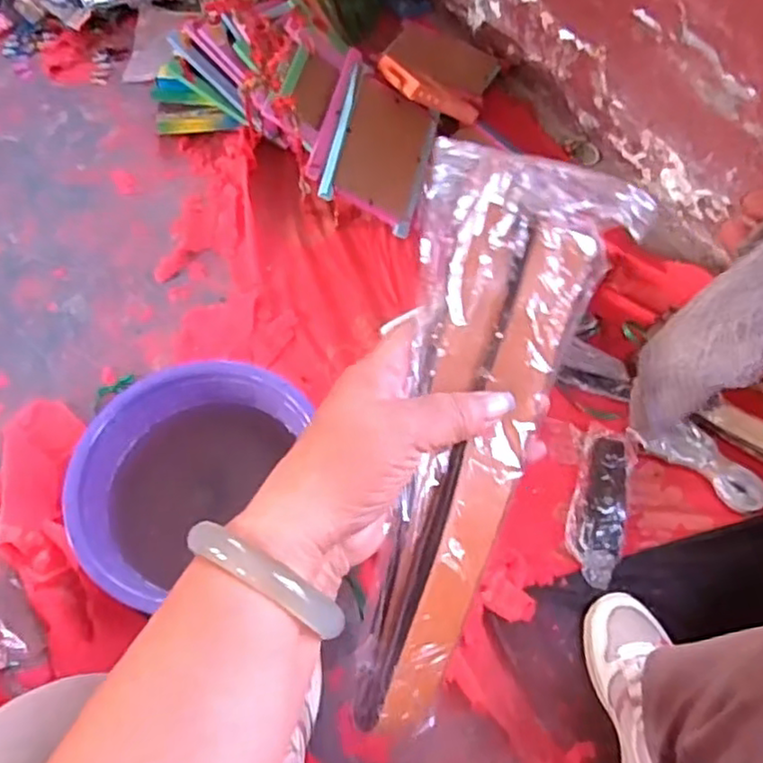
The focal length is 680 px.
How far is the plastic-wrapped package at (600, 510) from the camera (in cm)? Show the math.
Edges: (614, 432), (588, 585)
Actual size ≈ 19.1 cm
Size in the image = √((614 − 588)² + (585 − 432)²) = 155 px
Depth = focal length × actual size / size in the image = 680 × 19.1 / 155 = 83.8 cm
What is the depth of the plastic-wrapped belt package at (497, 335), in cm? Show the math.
Edges: (523, 154), (409, 728)
Actual size ≈ 26.9 cm
Size in the image = √((523 − 409)² + (728 − 154)²) = 585 px
Depth = focal length × actual size / size in the image = 680 × 26.9 / 585 = 31.3 cm
